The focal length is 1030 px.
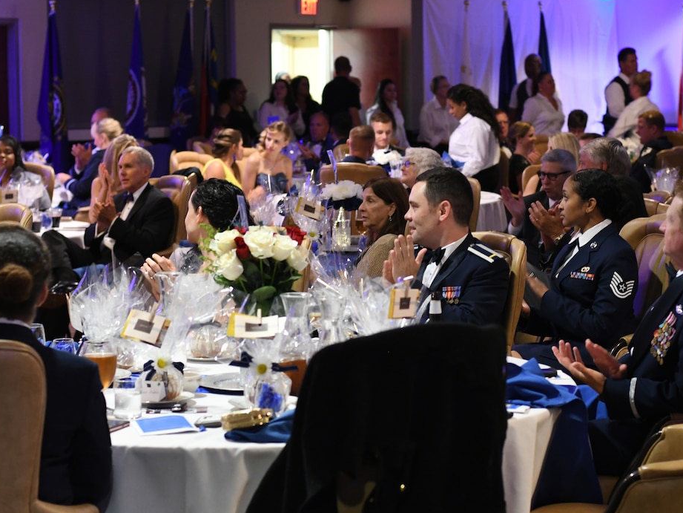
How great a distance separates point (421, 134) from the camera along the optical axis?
13.4m

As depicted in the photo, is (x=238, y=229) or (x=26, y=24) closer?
(x=238, y=229)

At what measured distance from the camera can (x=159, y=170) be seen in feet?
41.9

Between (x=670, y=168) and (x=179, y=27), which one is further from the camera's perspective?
(x=179, y=27)

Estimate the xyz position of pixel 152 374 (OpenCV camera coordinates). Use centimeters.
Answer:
(-50, 31, 276)

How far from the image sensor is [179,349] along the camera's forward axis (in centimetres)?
297

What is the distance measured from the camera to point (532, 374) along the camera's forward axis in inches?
114

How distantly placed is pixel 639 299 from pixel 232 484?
260 cm

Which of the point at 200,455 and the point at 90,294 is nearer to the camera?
the point at 200,455

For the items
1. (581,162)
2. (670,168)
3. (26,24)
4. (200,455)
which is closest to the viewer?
(200,455)

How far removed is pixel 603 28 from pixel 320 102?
4.75 metres

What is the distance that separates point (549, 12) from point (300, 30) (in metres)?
3.76

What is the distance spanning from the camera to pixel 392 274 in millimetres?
3439

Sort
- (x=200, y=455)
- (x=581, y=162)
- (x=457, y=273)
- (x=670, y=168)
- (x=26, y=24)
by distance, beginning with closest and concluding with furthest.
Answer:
(x=200, y=455) < (x=457, y=273) < (x=581, y=162) < (x=670, y=168) < (x=26, y=24)

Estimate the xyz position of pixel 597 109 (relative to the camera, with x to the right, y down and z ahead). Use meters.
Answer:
(3.95, -2.27, 15.88)

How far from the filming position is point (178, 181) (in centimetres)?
688

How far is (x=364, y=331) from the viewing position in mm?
2815

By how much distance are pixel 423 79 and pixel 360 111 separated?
0.95 m

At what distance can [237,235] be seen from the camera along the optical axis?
2976mm

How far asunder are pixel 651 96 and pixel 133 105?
25.8ft

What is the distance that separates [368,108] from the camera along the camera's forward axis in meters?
14.3

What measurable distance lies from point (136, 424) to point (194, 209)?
5.52 feet

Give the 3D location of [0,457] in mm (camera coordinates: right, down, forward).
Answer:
(-715, 421, 2172)
